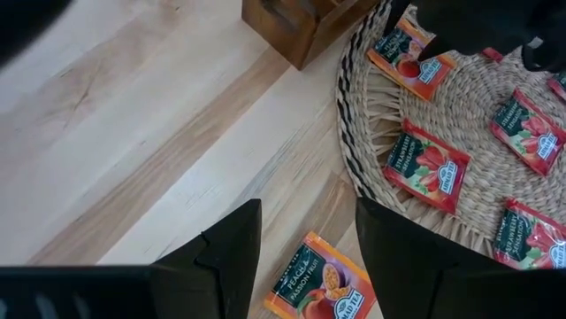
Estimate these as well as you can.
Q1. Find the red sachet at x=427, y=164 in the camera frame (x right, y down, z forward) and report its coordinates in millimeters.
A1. 130, 2, 259

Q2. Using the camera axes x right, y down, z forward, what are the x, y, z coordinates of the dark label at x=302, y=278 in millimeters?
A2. 13, 89, 220

